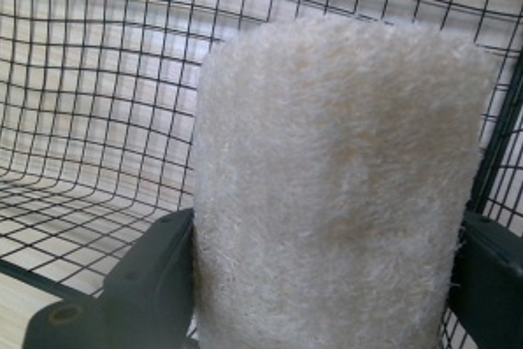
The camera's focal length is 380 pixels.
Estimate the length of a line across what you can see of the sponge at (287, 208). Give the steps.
Actual span ≈ 5.1 cm
Edges: (196, 194), (456, 234)
Span in pixels = √((456 - 196)² + (234 - 194)²) = 263 px
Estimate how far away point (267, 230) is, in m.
0.069
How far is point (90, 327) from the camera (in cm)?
6.1
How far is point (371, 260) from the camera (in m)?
0.068
